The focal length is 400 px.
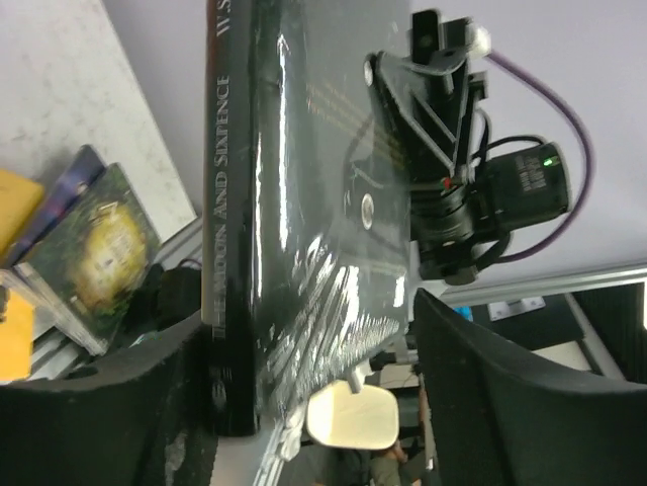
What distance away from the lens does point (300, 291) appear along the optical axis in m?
0.121

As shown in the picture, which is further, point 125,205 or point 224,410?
point 125,205

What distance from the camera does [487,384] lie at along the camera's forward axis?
73 millimetres

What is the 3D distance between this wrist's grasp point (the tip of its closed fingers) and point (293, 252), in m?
0.038

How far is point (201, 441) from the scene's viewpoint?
0.330 feet

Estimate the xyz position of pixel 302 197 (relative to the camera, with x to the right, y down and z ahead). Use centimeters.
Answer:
(-0.8, -1.4, 12.0)

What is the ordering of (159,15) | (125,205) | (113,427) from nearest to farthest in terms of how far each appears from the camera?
1. (113,427)
2. (125,205)
3. (159,15)

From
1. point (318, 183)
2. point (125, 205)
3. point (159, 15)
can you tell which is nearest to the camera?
point (318, 183)

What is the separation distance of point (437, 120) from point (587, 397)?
204mm

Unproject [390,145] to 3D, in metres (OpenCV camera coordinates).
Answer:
(0.031, -0.050, 0.199)

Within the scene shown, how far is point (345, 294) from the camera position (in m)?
0.152

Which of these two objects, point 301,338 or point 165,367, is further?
point 301,338

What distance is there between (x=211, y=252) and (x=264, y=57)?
5.3 centimetres

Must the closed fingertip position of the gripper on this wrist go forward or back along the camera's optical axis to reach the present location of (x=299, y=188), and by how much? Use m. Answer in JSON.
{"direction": "back", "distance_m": 0.031}

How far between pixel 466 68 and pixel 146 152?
599 mm

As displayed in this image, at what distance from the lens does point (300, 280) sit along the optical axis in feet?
0.395

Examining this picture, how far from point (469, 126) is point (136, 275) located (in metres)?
0.492

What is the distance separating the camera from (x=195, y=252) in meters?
0.767

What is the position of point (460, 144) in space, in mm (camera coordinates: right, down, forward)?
(82, -62, 245)

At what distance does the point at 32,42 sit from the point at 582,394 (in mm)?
694

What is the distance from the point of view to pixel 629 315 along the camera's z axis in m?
2.331

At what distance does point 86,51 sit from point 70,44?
28 mm

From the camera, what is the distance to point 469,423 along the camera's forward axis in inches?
3.26

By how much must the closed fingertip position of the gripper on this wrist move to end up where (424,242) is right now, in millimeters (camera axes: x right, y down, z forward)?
(83, -20, 190)

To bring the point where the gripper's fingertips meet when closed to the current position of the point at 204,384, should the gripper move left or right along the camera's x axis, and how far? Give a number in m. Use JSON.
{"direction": "left", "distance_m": 0.031}

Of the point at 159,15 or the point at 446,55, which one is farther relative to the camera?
the point at 159,15

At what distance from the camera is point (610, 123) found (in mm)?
650
